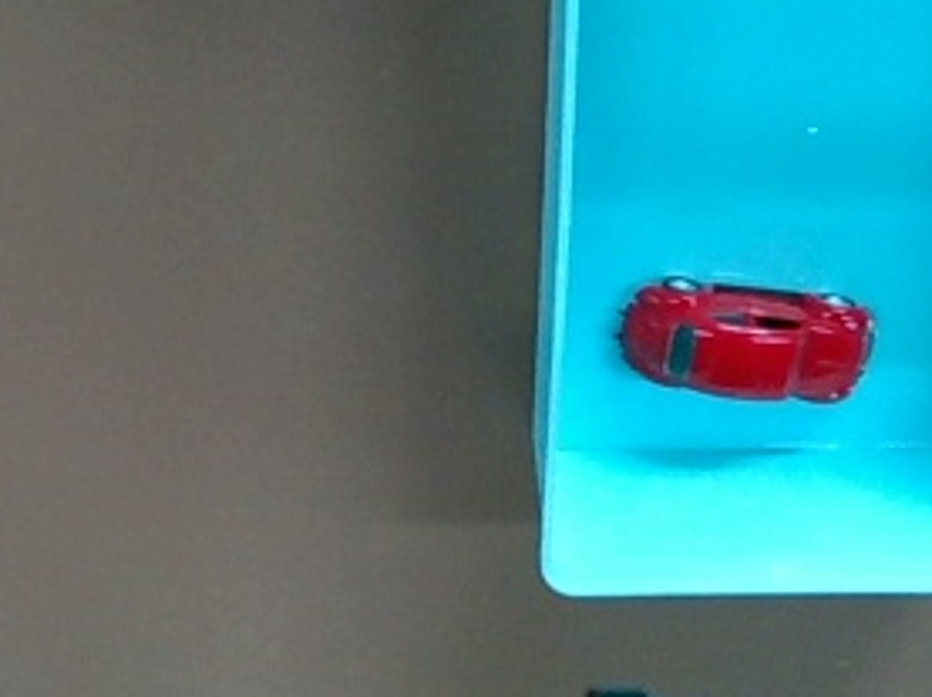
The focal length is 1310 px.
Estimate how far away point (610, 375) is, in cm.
59.6
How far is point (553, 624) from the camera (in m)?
0.632
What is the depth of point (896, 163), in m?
0.558
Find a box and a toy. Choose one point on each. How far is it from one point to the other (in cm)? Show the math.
Box: at (896, 537), depth ≈ 53.2 cm
Toy: at (751, 345), depth ≈ 54.2 cm
Difference across the image ≈ 9.6 cm
Depth difference = 54.2 − 53.2 = 1.0 cm
Total distance = √(difference across the image² + depth difference²) = √(9.6² + 1.0²) = 9.7 cm
